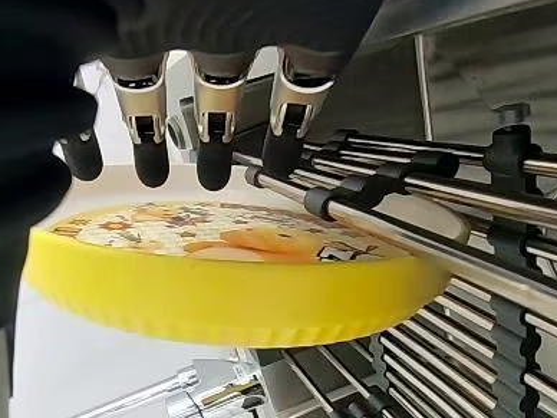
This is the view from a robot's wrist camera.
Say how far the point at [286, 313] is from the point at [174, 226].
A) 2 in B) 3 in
B)

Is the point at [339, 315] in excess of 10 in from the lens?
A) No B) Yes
A)

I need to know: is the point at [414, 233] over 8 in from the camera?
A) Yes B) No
B)

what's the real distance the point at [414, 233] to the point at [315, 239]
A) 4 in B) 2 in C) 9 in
B)

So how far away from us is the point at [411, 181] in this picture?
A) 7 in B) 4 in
A)

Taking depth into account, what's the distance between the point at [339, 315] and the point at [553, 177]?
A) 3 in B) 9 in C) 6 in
A)

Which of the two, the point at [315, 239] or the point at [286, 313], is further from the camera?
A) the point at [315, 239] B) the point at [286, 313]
A)

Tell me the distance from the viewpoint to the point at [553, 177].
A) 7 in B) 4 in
A)

